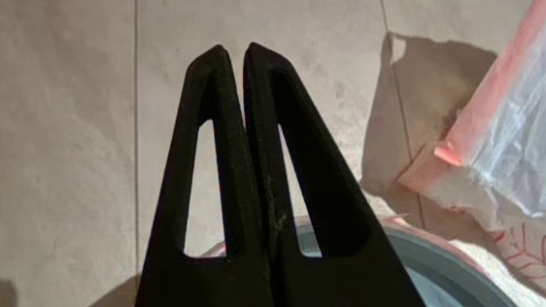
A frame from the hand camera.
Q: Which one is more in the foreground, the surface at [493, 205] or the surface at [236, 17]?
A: surface at [493, 205]
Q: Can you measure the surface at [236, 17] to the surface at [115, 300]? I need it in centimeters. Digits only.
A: 36.8
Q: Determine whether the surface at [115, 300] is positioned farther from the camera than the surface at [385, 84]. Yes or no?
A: No
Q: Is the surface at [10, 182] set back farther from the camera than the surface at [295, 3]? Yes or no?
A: No
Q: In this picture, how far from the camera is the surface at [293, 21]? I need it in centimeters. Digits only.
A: 79.2
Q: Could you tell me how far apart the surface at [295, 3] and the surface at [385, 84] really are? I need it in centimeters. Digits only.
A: 15.0
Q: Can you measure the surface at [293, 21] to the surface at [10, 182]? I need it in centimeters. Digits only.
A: 39.2
